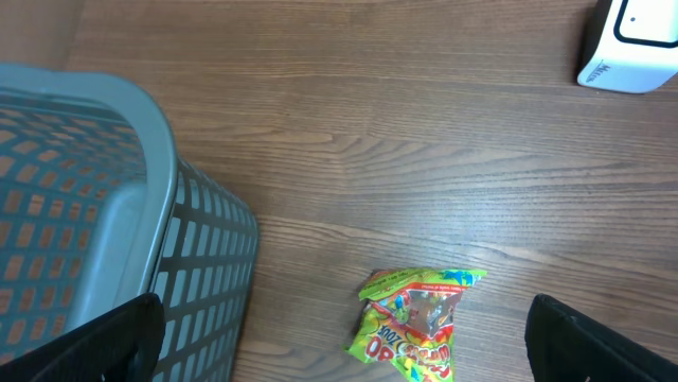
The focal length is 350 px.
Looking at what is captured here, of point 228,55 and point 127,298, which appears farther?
point 228,55

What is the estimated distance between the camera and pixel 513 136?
17.46 inches

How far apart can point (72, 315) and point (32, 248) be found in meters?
0.118

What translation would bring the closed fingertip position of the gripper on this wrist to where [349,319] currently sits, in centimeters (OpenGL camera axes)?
(1.1, -12.7, -33.7)

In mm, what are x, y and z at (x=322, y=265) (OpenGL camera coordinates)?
(-24, -96, -450)

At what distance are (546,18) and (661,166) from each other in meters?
0.238

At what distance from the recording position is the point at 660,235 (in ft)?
1.304

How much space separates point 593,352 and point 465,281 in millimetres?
339

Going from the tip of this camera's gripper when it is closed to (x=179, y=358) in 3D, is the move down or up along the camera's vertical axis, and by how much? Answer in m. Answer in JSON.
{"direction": "down", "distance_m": 0.100}

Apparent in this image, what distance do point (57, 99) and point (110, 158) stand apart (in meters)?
0.195

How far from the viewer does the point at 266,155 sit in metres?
0.491

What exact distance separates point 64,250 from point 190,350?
0.894ft

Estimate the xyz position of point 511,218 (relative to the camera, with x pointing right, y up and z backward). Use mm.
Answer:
(211, -32, -426)

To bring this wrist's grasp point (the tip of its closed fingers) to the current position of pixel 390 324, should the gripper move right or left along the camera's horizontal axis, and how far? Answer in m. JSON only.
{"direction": "right", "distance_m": 0.057}

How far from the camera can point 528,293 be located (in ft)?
1.337

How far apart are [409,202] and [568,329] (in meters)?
0.374

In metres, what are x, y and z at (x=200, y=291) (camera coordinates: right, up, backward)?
(-0.120, -0.084, -0.292)

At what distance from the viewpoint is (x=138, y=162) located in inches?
16.49

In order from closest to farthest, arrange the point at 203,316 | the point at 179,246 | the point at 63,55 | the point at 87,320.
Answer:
the point at 179,246, the point at 203,316, the point at 87,320, the point at 63,55

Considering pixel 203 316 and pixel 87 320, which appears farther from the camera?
pixel 87 320

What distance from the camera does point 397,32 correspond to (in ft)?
1.626

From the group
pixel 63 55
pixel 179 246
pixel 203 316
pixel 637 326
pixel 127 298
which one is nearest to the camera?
pixel 127 298

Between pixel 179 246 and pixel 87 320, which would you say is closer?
pixel 179 246

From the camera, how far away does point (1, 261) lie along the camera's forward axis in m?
0.362

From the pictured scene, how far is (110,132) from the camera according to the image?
0.307 meters

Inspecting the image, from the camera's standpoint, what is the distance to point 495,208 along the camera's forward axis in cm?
43.0

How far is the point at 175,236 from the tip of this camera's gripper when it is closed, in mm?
181
